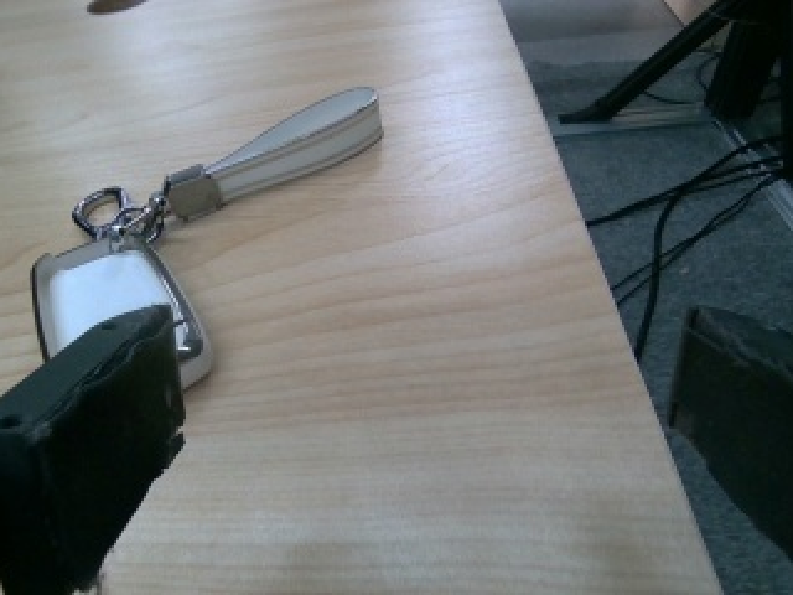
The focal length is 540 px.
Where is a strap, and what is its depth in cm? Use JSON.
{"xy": [335, 127], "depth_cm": 20.3}
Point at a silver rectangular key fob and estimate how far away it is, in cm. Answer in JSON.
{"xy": [105, 278], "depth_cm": 16.9}
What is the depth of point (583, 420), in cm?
13.1
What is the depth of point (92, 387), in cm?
6.8
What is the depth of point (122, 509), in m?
0.074
